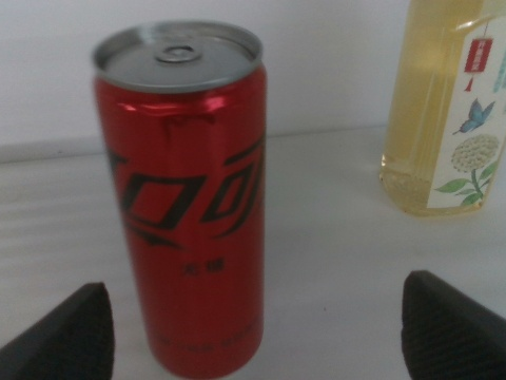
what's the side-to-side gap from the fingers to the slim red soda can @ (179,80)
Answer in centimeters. 2.2 to the left
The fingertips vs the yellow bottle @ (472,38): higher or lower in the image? lower
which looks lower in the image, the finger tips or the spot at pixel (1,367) the spot at pixel (1,367)
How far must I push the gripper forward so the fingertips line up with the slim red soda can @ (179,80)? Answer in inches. 1.5
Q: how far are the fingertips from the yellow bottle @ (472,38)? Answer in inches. 7.3
